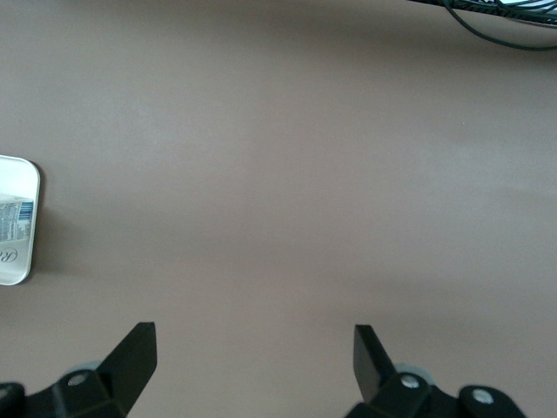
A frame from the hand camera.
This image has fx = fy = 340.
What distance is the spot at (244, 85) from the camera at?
57.3 cm.
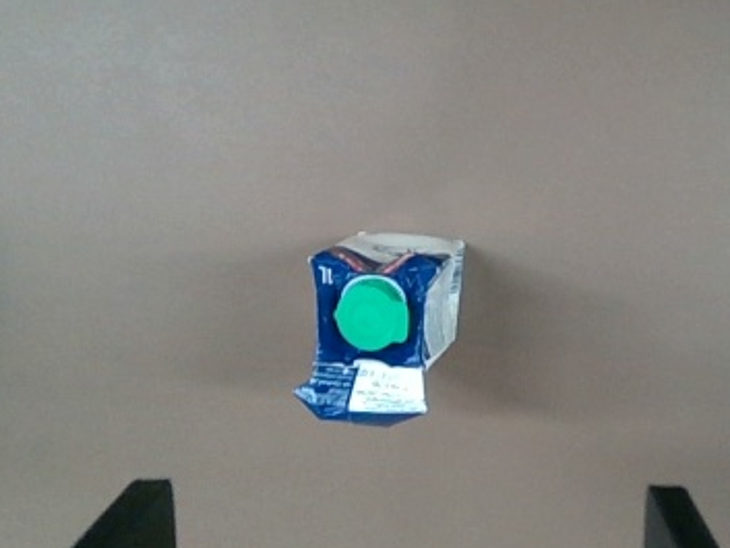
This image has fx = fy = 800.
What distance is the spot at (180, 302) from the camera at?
59.8 cm.
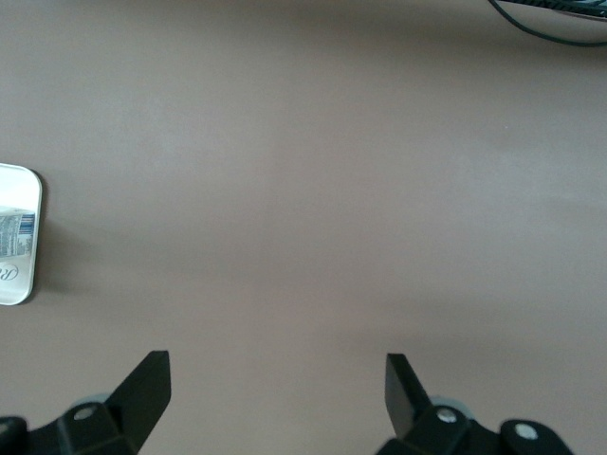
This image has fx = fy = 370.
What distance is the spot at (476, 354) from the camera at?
60.7 cm.
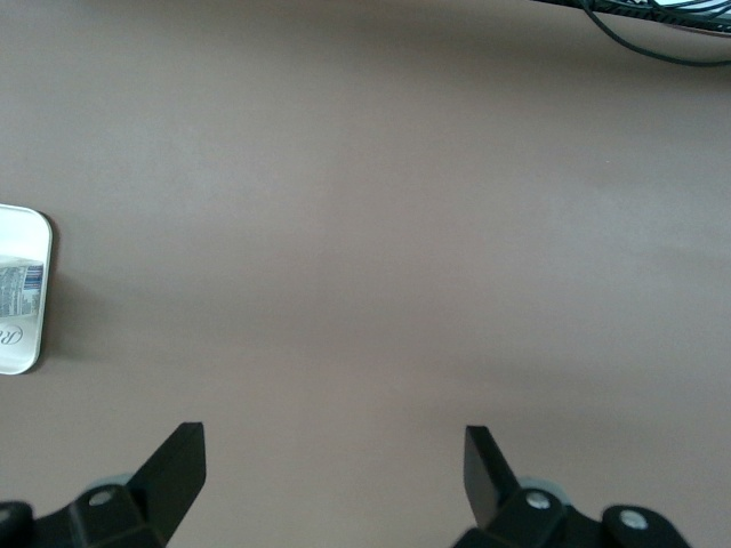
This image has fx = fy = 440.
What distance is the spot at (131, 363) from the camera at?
59.3 cm.
